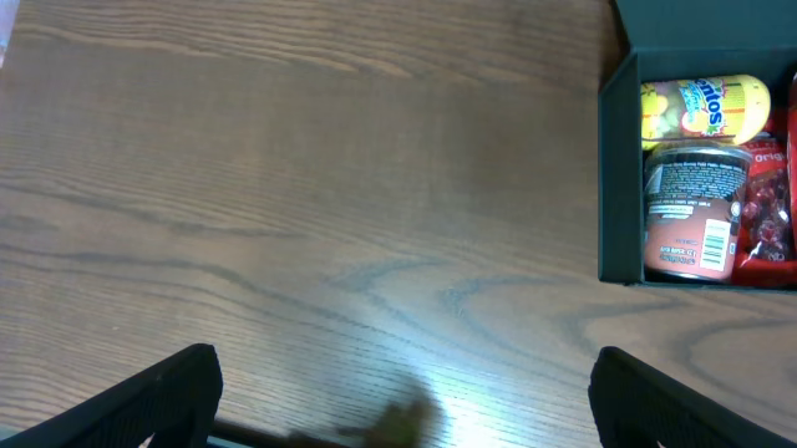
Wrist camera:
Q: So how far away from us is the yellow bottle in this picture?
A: about 0.318 m
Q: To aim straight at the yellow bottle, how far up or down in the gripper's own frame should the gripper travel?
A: up by 0.016 m
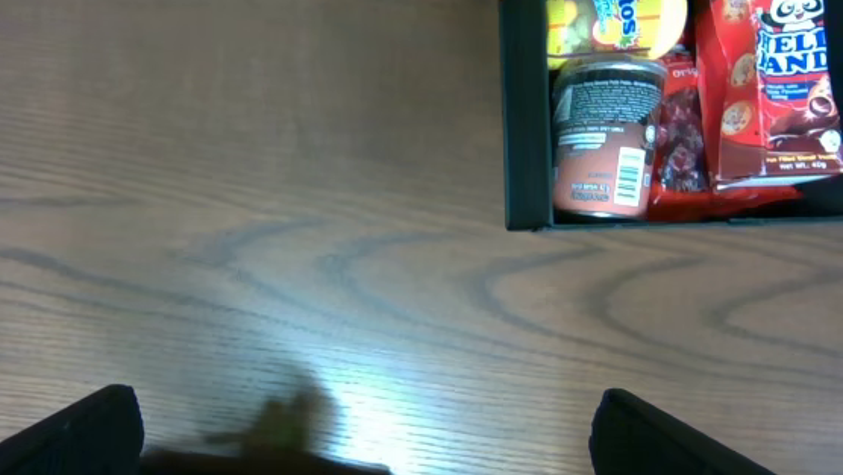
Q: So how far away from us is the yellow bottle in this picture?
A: about 0.324 m
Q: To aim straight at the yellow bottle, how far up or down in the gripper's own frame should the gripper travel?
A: up by 0.062 m
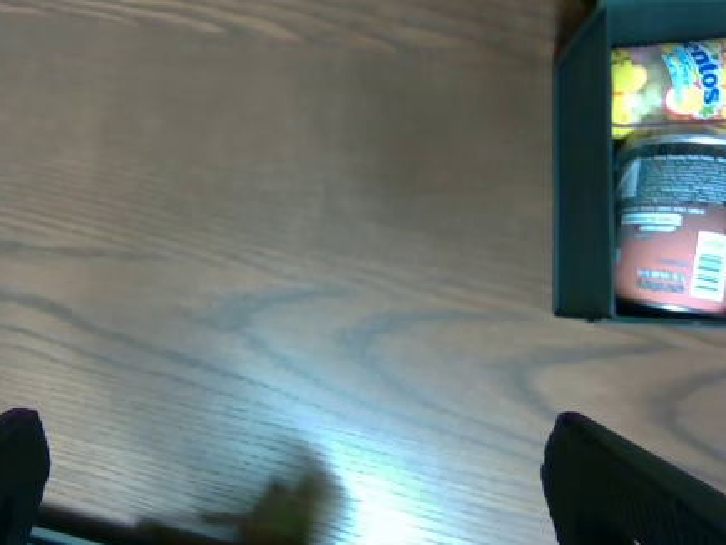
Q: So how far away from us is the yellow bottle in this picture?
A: about 0.316 m
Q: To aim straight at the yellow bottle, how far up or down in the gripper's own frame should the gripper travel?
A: up by 0.021 m
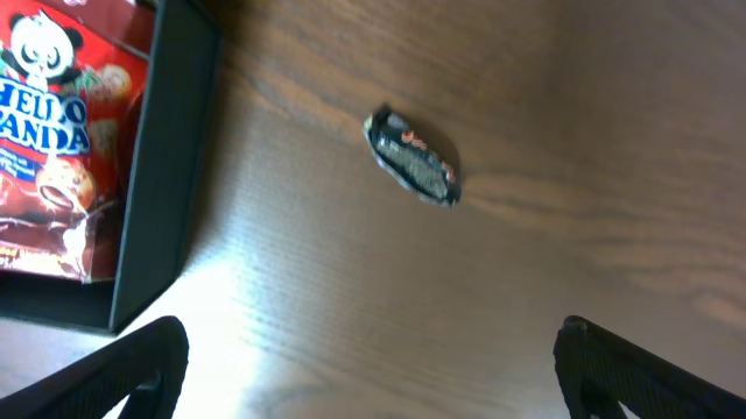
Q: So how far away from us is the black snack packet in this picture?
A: about 0.253 m
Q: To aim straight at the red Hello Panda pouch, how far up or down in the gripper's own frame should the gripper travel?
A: up by 0.058 m
